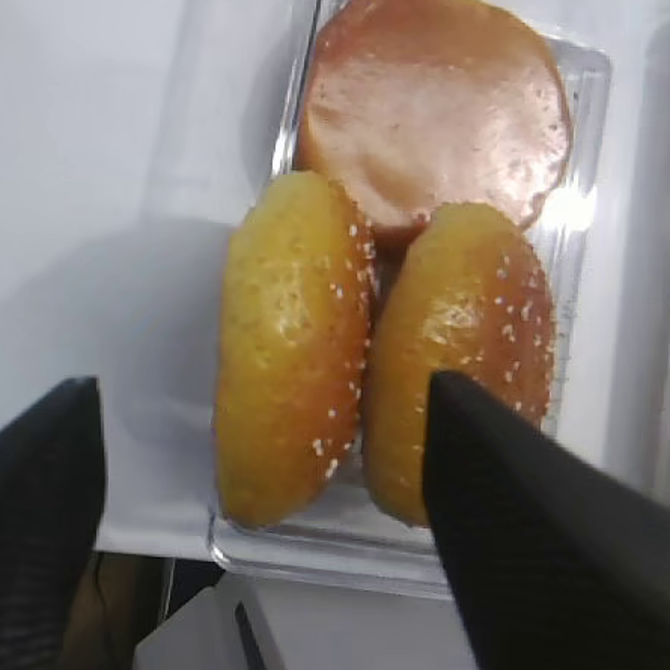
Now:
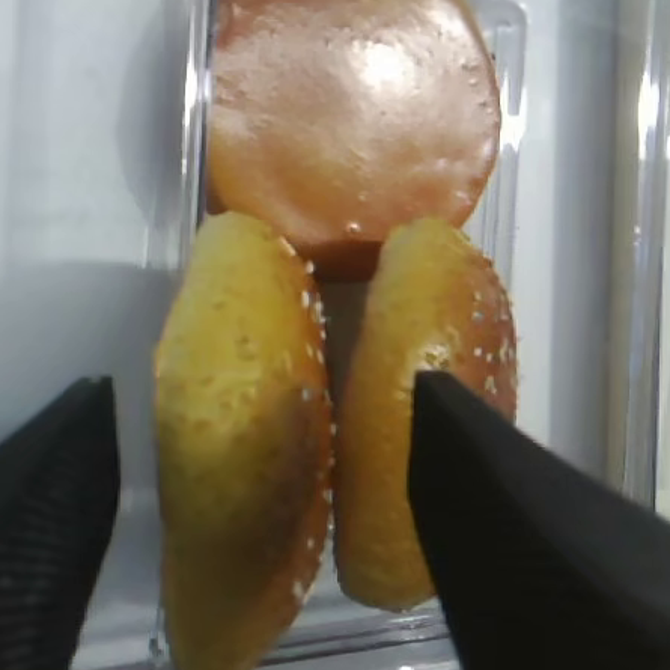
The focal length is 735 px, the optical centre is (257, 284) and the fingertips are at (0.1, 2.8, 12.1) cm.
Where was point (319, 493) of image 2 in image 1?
[346, 380]
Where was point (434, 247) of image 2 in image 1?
[475, 218]
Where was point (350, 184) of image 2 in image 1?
[423, 180]
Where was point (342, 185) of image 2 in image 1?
[416, 180]
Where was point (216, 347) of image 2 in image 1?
[272, 239]
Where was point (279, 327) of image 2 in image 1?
[325, 240]
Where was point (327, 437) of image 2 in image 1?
[361, 345]
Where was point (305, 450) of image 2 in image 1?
[335, 334]
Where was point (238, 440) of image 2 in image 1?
[279, 306]
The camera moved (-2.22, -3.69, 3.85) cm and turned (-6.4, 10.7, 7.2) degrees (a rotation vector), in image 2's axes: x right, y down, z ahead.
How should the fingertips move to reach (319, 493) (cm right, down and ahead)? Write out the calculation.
In image 1: (346, 380)
Lens distortion: small
Without the rotation = (346, 380) rotated by (6.4, -10.7, -7.2) degrees = (214, 294)
Disparity in y = 294 − 493 = -199 px
Pixels from centre = 294 − 284 = 10 px
Depth = (focal length × move down − pixels from centre × move ahead) / disparity = (735 × (-3.69) − 10 × 3.85) / (-199) = (-2712.15 − 38.5) / (-199) = -2750.65 / (-199) = 13.8 cm
Right of the camera = (x − centre x) × depth / focal length = (319 − 257) × 13.8 / 735 = 1.2 cm
Down from the camera = (y − centre y) × depth / focal length = (493 − 284) × 13.8 / 735 = 3.9 cm
From the fingertips = (right, down, depth) − fingertips = (1.2, 3.9, 13.8) − (0.1, 2.8, 12.1) = (1.1, 1.1, 1.7) cm
If I closed now, would that point be between the fingertips? maybe
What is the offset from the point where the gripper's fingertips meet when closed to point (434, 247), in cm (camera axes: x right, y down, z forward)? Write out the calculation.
In image 1: (475, 218)
Lens distortion: small
Without the rotation = (475, 218) rotated by (6.4, -10.7, -7.2) degrees = (320, 120)
Disparity in y = 120 − 247 = -127 px
Pixels from centre = 120 − 284 = -164 px
Depth = (focal length × move down − pixels from centre × move ahead) / disparity = (735 × (-3.69) − (-164) × 3.85) / (-127) = (-2712.15 − (-631.4)) / (-127) = -2080.75 / (-127) = 16.4 cm
Right of the camera = (x − centre x) × depth / focal length = (434 − 257) × 16.4 / 735 = 3.9 cm
Down from the camera = (y − centre y) × depth / focal length = (247 − 284) × 16.4 / 735 = -0.8 cm
From the fingertips = (right, down, depth) − fingertips = (3.9, -0.8, 16.4) − (0.1, 2.8, 12.1) = (3.8, -3.6, 4.3) cm
If I closed now, would that point be between the fingertips? no
